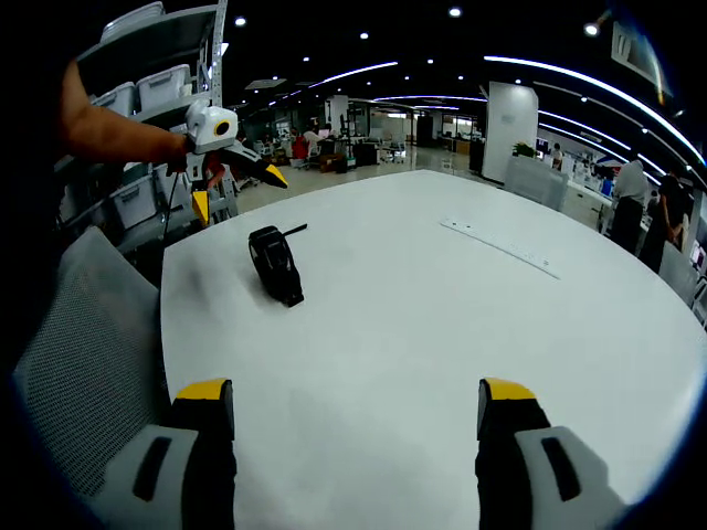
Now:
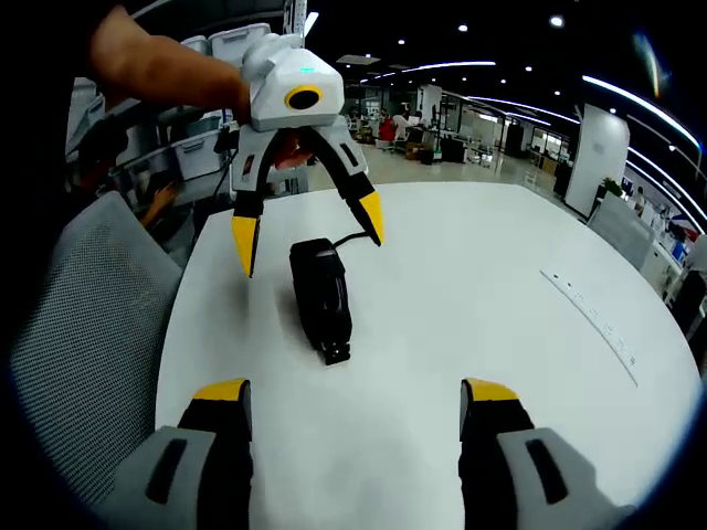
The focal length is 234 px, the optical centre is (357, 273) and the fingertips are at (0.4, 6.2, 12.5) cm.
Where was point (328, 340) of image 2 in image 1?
[288, 291]
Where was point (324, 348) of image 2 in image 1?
[287, 300]
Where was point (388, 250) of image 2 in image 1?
[324, 241]
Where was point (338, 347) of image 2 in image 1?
[295, 296]
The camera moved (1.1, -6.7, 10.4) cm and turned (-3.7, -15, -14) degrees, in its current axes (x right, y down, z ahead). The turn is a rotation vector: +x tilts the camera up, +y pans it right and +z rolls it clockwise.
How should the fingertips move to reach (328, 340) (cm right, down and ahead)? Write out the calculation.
Match in image 1: (288, 291)
Lens distortion: small
With the camera's turn undone = (288, 291) rotated by (3.7, 15, 14) degrees = (350, 266)
Parallax in y = 266 - 340 = -74 px
Pixels from centre = 266 - 273 = -7 px
Depth = (focal length · move down - pixels from centre · move ahead) / parallax = (234 · (-6.7) - (-7) · 10.4) / (-74) = (-1567.8 - (-72.8)) / (-74) = -1495 / (-74) = 20.2 cm
Right of the camera ≈ -2.6 cm
Down from the camera ≈ 6.1 cm
From the fingertips = (right, down, depth) - fingertips = (-2.6, 6.1, 20.2) - (0.4, 6.2, 12.5) = (-3.0, -0.1, 7.7) cm
Would the fingertips close on that exact spot? no
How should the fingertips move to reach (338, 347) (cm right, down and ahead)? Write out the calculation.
Match in image 1: (295, 296)
Lens distortion: small
With the camera's turn undone = (295, 296) rotated by (3.7, 15, 14) degrees = (355, 273)
Parallax in y = 273 - 347 = -74 px
Pixels from centre = 273 - 273 = 0 px
Depth = (focal length · move down - pixels from centre · move ahead) / parallax = (234 · (-6.7) - 0 · 10.4) / (-74) = (-1567.8 - 0) / (-74) = -1567.8 / (-74) = 21.2 cm
Right of the camera ≈ -1.8 cm
Down from the camera ≈ 7.0 cm
From the fingertips = (right, down, depth) - fingertips = (-1.8, 7.0, 21.2) - (0.4, 6.2, 12.5) = (-2.2, 0.8, 8.7) cm
Would the fingertips close on that exact spot? no
